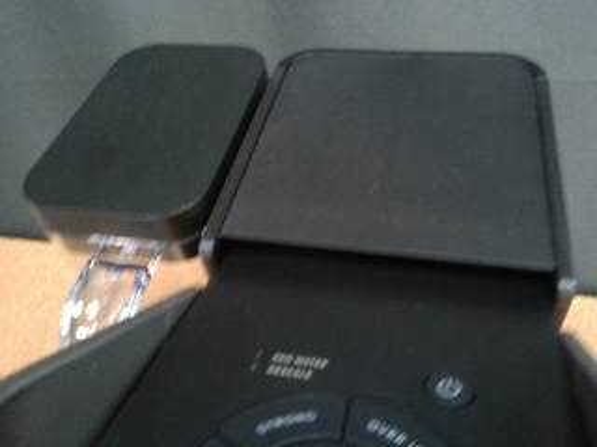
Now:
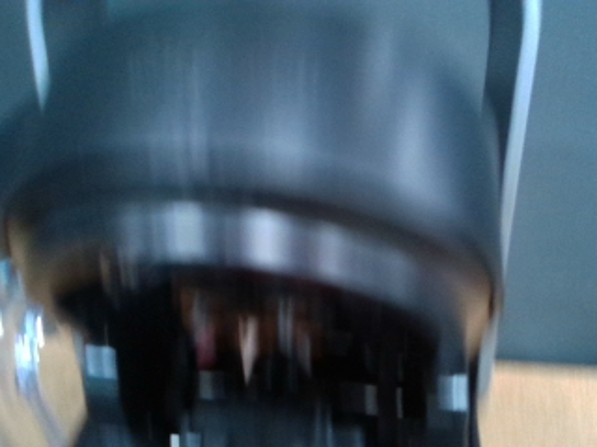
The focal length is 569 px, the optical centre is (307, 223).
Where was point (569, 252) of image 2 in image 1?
out of view
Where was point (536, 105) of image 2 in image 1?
out of view
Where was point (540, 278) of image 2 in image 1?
out of view
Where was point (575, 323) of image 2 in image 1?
out of view
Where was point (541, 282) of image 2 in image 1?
out of view
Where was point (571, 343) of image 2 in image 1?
out of view
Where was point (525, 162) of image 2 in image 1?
out of view
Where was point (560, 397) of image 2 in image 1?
out of view
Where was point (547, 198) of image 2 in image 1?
out of view
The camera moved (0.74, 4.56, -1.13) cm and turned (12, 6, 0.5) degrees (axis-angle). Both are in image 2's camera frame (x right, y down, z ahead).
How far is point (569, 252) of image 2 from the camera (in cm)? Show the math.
In image 1: out of view, so can't triangulate
Depth ~ 48.6 cm
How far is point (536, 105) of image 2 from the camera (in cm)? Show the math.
In image 1: out of view, so can't triangulate
Depth ~ 43.9 cm
